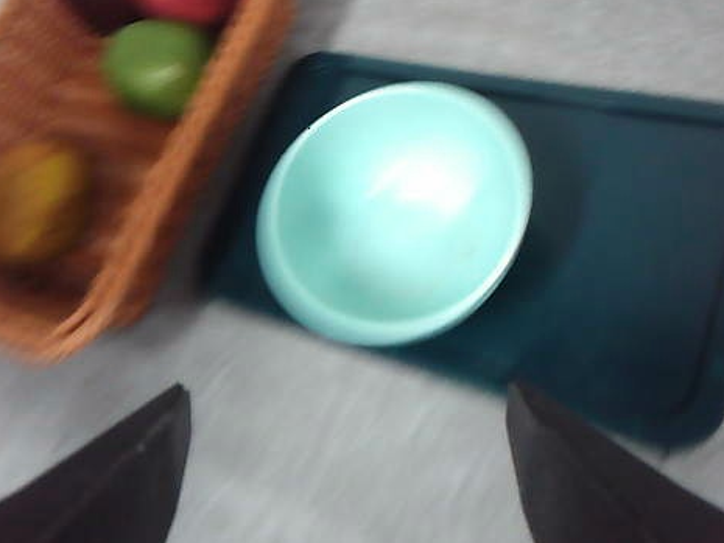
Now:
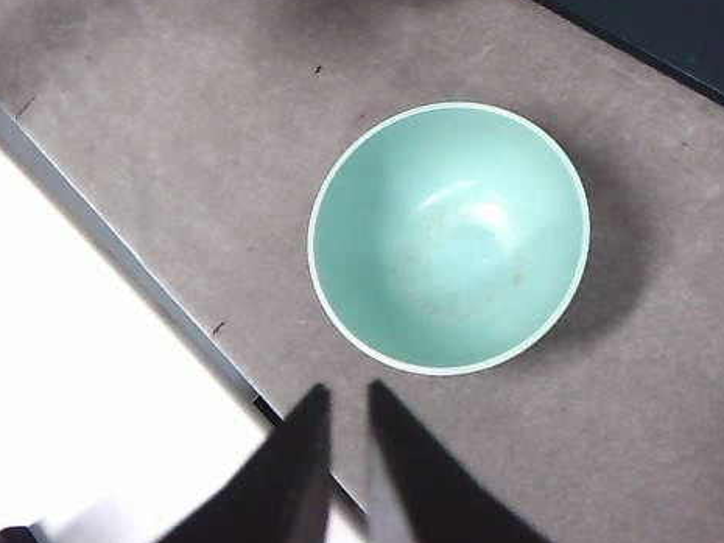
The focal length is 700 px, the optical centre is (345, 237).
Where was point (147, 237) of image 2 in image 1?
out of view
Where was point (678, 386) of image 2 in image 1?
out of view
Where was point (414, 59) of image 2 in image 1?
hidden
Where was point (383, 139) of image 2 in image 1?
hidden
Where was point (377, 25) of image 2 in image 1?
[117, 374]
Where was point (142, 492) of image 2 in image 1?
out of view
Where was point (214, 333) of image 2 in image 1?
out of view
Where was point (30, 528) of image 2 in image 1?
out of view
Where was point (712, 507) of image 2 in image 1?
out of view
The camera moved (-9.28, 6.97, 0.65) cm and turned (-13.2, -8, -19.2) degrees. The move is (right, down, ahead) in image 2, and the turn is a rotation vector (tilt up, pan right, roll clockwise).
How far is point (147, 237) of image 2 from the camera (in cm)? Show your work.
In image 1: out of view, so can't triangulate
Depth ≈ 41.0 cm
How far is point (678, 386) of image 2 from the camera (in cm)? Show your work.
In image 1: out of view, so can't triangulate
Depth ≈ 29.9 cm
